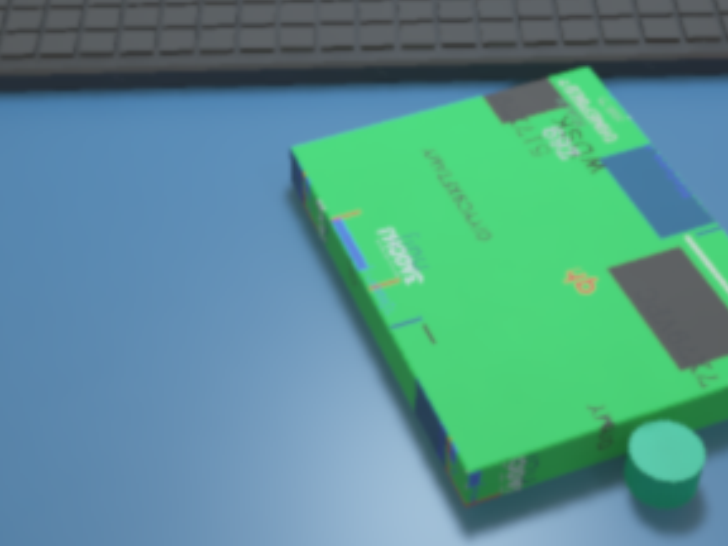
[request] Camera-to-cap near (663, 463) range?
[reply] 523 millimeters
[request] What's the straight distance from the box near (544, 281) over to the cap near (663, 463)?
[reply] 90 millimeters
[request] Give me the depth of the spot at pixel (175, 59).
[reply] 687 millimeters
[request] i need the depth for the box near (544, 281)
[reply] 577 millimeters
